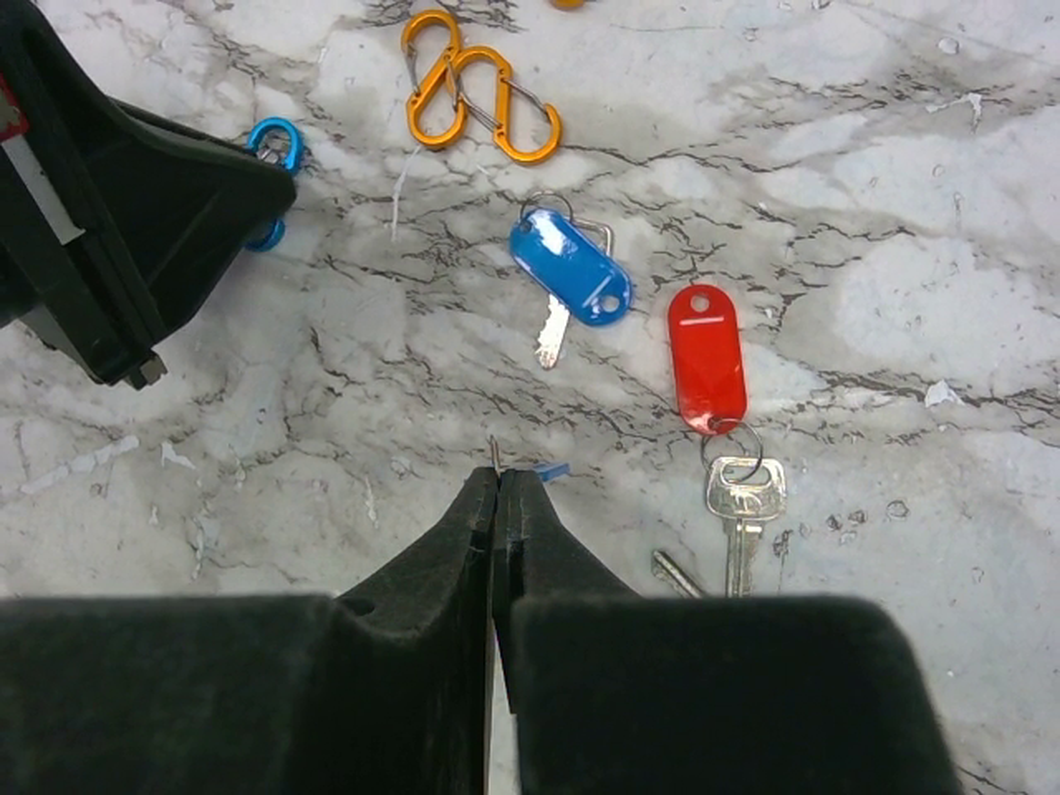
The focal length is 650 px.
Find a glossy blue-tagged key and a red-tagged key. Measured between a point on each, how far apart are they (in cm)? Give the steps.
Glossy blue-tagged key: pixel (550, 247), depth: about 22.0 cm
Red-tagged key: pixel (704, 332), depth: about 20.9 cm
Difference in the image plane: about 5.7 cm
Depth difference = 22.0 - 20.9 = 1.1 cm
Straight-line distance = sqrt(difference in the image plane^2 + depth difference^2) = sqrt(5.7^2 + 1.1^2) = 5.8 cm
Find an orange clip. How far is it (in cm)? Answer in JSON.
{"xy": [424, 90], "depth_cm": 23.4}
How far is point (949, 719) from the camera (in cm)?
19.3
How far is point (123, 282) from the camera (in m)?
0.182
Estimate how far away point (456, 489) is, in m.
0.231
